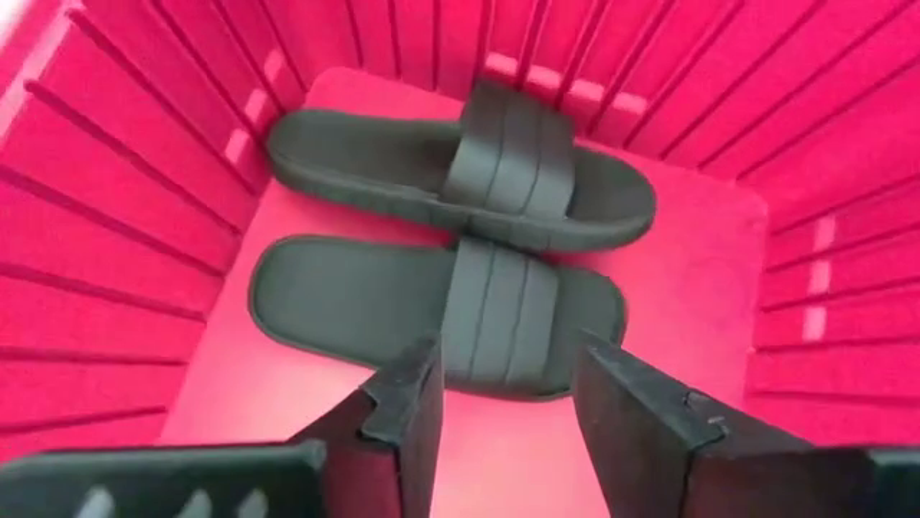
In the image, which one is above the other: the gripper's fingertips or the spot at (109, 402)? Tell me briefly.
In the image, the gripper's fingertips are above the spot at (109, 402).
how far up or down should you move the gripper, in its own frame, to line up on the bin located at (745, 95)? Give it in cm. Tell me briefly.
Shift 5.6 cm up.
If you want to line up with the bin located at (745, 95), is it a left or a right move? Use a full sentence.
To bring the tool in line with the bin located at (745, 95), nudge it right.
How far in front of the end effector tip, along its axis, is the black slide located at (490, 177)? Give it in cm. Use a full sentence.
Ignoring sideways offset, the black slide located at (490, 177) is ahead of the fingertips along the approach axis by 19.3 cm.
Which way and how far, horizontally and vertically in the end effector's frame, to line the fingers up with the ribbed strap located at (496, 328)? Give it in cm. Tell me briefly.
You'd move 0.9 cm to the right and 8.0 cm down.
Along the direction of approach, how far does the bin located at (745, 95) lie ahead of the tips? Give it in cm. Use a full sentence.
The remaining forward travel before the fingers are even with the bin located at (745, 95) is 21.3 cm.
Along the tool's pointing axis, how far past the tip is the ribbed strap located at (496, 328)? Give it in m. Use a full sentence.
The axial distance from the jaws to the ribbed strap located at (496, 328) is 0.160 m.
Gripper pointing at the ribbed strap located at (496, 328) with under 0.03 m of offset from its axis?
no
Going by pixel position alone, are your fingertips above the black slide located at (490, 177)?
No.
